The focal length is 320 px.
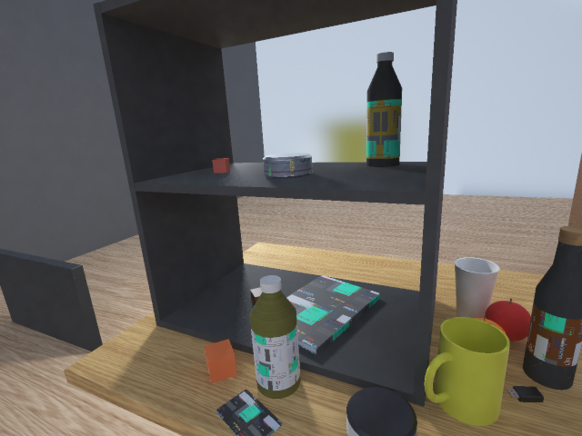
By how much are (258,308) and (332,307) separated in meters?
0.240

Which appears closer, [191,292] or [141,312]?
[191,292]

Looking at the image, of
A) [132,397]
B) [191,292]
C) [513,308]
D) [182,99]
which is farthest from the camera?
[191,292]

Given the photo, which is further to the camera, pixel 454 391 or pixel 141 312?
pixel 141 312

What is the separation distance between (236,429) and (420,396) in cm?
25.3

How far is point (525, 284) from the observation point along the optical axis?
2.434 ft

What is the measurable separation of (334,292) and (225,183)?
1.160 feet

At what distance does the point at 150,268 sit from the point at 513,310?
660 mm

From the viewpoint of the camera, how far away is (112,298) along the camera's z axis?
7.060 ft

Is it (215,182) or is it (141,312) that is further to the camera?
(141,312)

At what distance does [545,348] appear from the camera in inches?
17.80

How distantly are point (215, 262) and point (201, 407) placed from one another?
381mm

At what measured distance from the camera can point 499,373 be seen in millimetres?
391

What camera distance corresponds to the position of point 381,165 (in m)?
0.596

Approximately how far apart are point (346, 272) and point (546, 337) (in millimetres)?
463

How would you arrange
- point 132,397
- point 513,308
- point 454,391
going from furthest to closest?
point 513,308, point 132,397, point 454,391

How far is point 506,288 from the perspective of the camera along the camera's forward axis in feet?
2.399

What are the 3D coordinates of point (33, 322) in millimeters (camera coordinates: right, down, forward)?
(-1459, 589, 1809)

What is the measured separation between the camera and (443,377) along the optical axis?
0.428 metres

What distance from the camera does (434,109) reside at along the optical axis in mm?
340

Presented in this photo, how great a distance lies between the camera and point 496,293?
0.711 meters

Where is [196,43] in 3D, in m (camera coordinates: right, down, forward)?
(-0.204, -0.380, 0.694)

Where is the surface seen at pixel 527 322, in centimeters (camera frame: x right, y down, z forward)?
(39.5, 17.4, 53.3)
